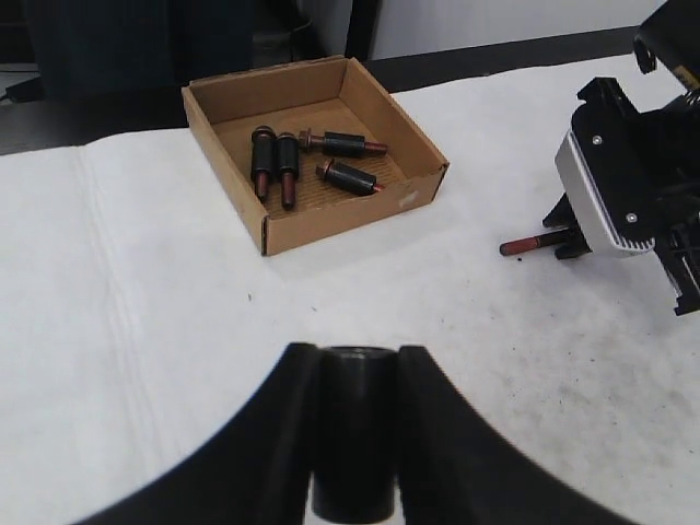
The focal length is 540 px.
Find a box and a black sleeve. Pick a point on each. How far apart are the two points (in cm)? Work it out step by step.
Box: at (350, 213), depth ≈ 38.4 cm
Black sleeve: at (352, 439), depth ≈ 10.8 cm
Difference across the image ≈ 5.8 cm
Depth difference = 38.4 - 10.8 = 27.6 cm
Straight-line distance = √(difference across the image² + depth difference²) = √(5.8² + 27.6²) = 28.2 cm
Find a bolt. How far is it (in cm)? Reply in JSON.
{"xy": [536, 242], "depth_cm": 41.1}
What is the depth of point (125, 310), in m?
0.332
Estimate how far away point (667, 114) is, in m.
0.298
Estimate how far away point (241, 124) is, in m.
0.462
